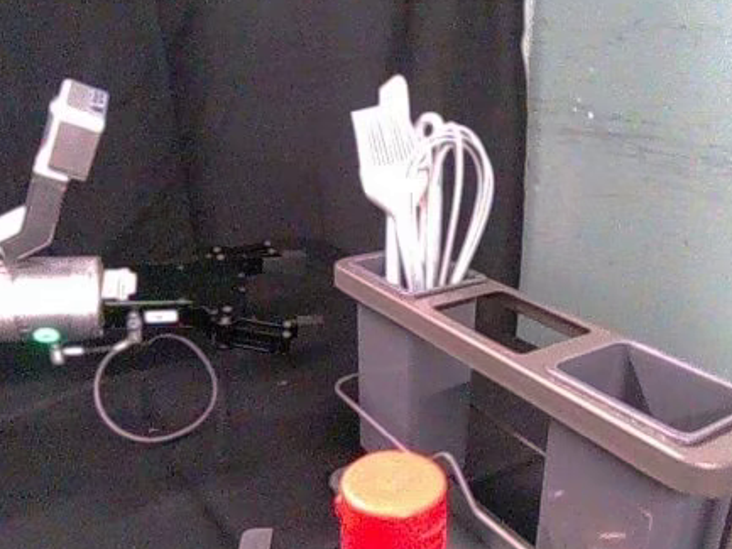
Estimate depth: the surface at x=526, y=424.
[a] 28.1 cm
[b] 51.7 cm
b
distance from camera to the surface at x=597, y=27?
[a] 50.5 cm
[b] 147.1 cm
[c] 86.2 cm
c
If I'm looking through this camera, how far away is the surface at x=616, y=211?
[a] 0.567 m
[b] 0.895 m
b
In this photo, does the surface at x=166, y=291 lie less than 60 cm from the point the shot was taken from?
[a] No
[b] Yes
b
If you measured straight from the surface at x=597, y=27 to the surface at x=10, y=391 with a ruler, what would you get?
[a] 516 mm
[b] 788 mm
b
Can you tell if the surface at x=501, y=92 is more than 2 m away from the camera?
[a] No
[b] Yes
a
